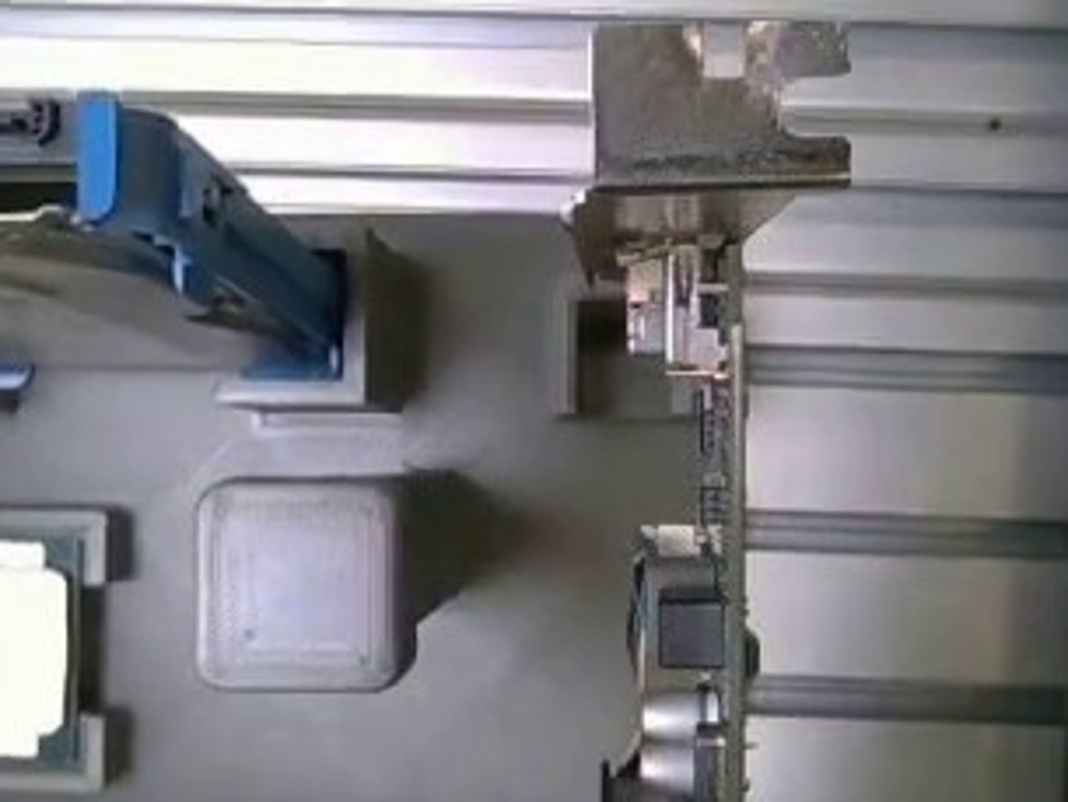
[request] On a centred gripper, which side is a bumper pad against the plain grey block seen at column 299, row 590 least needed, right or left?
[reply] right
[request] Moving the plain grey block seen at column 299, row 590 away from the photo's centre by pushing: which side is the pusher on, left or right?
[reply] right
